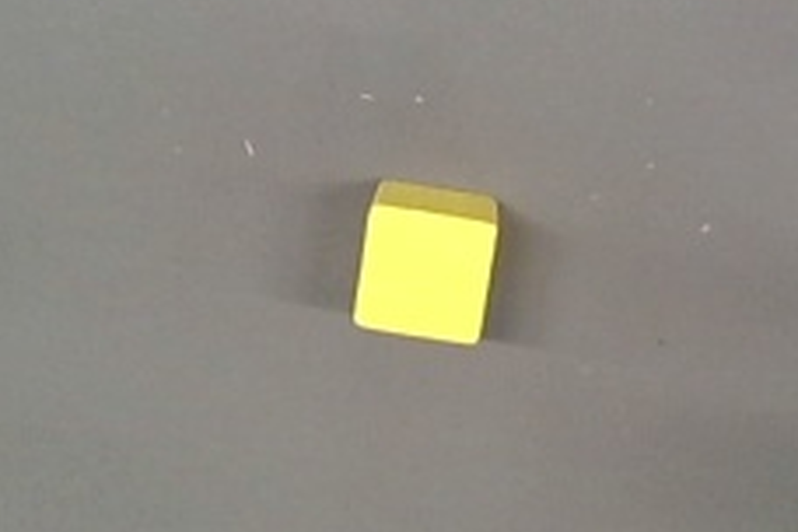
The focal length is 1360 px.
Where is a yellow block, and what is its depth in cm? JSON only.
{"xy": [432, 236], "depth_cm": 52.2}
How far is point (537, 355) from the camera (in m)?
0.58
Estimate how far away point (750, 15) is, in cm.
55.6
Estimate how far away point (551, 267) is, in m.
0.57
